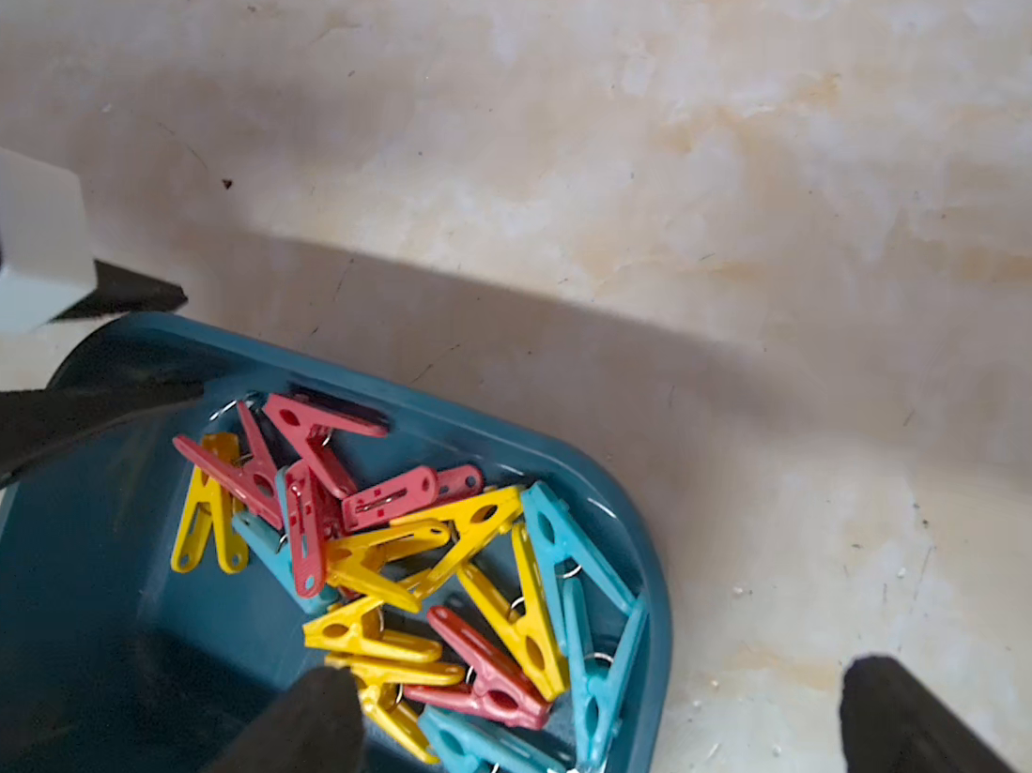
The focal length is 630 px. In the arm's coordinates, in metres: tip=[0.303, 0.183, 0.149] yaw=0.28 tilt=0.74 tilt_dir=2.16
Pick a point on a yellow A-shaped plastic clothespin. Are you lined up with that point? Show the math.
Yellow A-shaped plastic clothespin: pixel (364, 553)
Where the gripper would land, going straight down: (696, 602)
Offset right in the image ≈ -0.127 m
Offset up in the image ≈ 0.014 m
Image right, in the arm's axes = (cos(yaw), sin(yaw)) = (cos(0.28), sin(0.28)) = (0.961, 0.276)
Image up, in the arm's axes = (-sin(yaw), cos(yaw)) = (-0.276, 0.961)
Move = offset right × image right + offset up × image up = -0.127 × (0.961, 0.276) + 0.014 × (-0.276, 0.961) = (-0.126, -0.022) m
Goal = tip + move = (0.303, 0.183) + (-0.126, -0.022) = (0.177, 0.161) m
Length of the move = √((-0.126)² + (-0.022)²) = 0.128 m
Lined up (within 0.02 m)? 0.128 ≥ 0.02, so no
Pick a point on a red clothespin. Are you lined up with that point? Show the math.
Red clothespin: pixel (502, 697)
Where the gripper would land, going straight down: (696, 602)
Offset right in the image ≈ -0.071 m
Offset up in the image ≈ -0.033 m
Image right, in the arm's axes = (cos(yaw), sin(yaw)) = (cos(0.28), sin(0.28)) = (0.961, 0.276)
Image up, in the arm's axes = (-sin(yaw), cos(yaw)) = (-0.276, 0.961)
Move = offset right × image right + offset up × image up = -0.071 × (0.961, 0.276) + (-0.033) × (-0.276, 0.961) = (-0.059, -0.051) m
Goal = tip + move = (0.303, 0.183) + (-0.059, -0.051) = (0.244, 0.132) m
Length of the move = √((-0.059)² + (-0.051)²) = 0.078 m
Lined up (within 0.02 m)? 0.078 ≥ 0.02, so no
